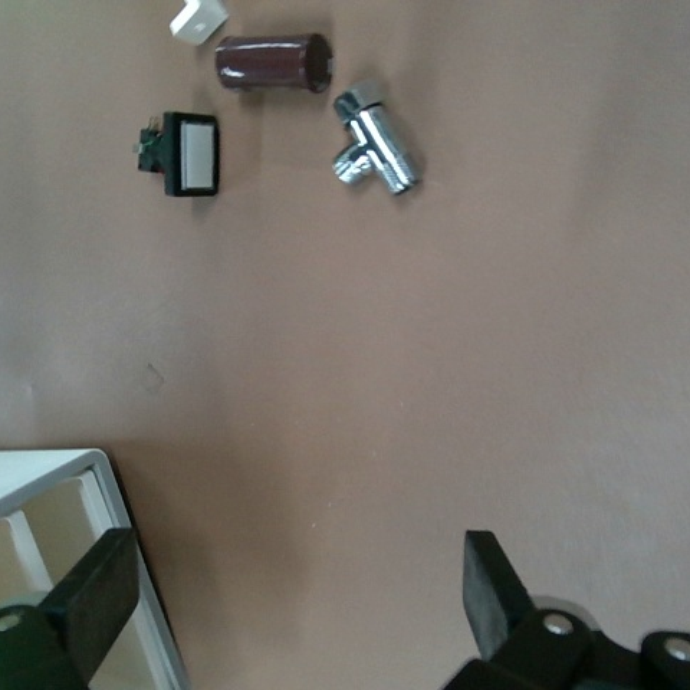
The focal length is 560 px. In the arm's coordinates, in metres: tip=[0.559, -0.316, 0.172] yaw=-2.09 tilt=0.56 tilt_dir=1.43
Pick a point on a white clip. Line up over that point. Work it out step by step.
White clip: at (189, 22)
Spot straight below the gripper: (474, 382)
Error right in the image ≈ -0.169 m
Error up in the image ≈ 0.201 m
Image right, in the arm's axes = (cos(yaw), sin(yaw)) = (cos(-2.09), sin(-2.09)) = (-0.496, -0.868)
Image up, in the arm's axes = (-sin(yaw), cos(yaw)) = (0.868, -0.496)
Move = error right × image right + error up × image up = -0.169 × (-0.496, -0.868) + 0.201 × (0.868, -0.496) = (0.258, 0.047) m
New position = tip + move = (0.559, -0.316) + (0.258, 0.047) = (0.817, -0.269) m
Distance to move = √(0.258² + 0.047²) = 0.262 m
Lined up before moving (within 0.02 m)? 0.262 ≥ 0.02, so no
